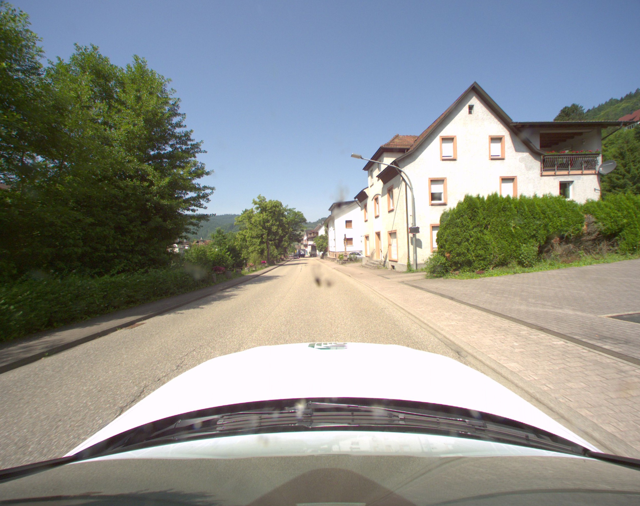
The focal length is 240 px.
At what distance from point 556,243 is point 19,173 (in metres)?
19.3

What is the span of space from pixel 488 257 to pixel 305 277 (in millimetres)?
10344

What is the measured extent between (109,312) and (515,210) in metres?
15.7

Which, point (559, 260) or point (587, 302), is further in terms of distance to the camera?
point (559, 260)

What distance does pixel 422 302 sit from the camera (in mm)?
6808

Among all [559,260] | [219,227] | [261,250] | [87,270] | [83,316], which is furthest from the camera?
[219,227]

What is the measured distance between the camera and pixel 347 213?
40.4m

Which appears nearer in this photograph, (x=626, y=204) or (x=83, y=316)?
(x=83, y=316)

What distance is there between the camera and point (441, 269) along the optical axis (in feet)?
37.4

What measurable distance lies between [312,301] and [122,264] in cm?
778

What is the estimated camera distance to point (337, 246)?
40387mm

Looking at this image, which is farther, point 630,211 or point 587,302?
point 630,211

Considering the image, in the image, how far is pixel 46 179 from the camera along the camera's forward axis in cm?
612

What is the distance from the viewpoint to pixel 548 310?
16.5 ft

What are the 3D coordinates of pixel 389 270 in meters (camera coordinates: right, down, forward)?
(4.61, 1.33, 16.98)

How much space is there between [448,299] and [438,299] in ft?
0.93

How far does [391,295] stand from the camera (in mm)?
8168

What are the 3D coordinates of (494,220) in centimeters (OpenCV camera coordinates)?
(780, -141, 1100)

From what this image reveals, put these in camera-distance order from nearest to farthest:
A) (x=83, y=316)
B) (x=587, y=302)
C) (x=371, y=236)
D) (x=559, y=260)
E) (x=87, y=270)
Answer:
(x=587, y=302) < (x=83, y=316) < (x=87, y=270) < (x=559, y=260) < (x=371, y=236)

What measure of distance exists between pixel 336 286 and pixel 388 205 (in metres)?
9.67

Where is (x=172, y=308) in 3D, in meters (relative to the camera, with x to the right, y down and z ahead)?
(-4.91, 1.83, 7.74)

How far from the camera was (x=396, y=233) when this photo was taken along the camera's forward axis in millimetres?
16843

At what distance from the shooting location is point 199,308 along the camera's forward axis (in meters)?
7.75
